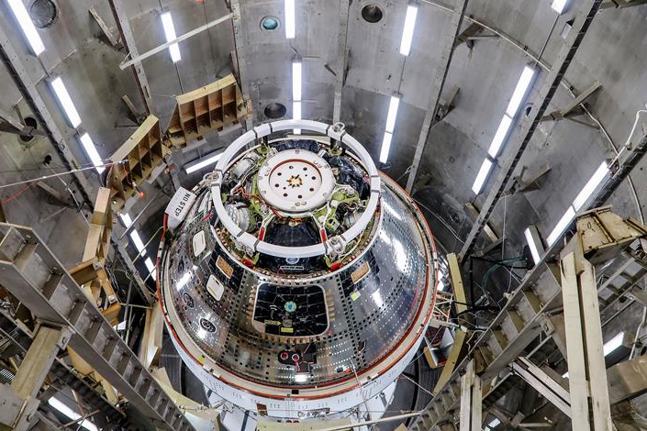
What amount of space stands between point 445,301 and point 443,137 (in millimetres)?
3878

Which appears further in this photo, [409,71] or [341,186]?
[409,71]

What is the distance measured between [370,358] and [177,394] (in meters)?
3.87

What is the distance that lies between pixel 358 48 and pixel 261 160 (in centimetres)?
415

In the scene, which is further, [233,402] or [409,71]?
[409,71]

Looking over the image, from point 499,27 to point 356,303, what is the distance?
212 inches

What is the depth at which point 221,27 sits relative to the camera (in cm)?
1141

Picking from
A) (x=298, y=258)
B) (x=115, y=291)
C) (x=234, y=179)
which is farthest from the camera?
(x=115, y=291)

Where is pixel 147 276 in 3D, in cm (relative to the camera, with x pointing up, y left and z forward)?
(-147, 426, 1316)

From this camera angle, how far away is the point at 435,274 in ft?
31.4

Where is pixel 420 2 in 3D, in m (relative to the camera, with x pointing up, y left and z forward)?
(4.06, -1.85, 10.42)

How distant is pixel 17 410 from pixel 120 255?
6965 millimetres

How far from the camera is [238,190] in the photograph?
28.9 feet

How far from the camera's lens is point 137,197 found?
11.1 m

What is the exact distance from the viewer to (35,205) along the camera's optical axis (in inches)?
364

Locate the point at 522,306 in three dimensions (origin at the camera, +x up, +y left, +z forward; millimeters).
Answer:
(-944, -2060, 5786)

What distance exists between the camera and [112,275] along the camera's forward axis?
10.9m

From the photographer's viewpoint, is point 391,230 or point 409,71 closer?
point 391,230

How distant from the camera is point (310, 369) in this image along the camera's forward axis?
834cm

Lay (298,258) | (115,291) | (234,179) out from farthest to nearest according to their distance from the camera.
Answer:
(115,291), (234,179), (298,258)

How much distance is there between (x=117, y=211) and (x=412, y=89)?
6.60 meters

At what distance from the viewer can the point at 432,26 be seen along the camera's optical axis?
10.6m

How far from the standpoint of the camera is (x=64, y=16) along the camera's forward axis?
897cm
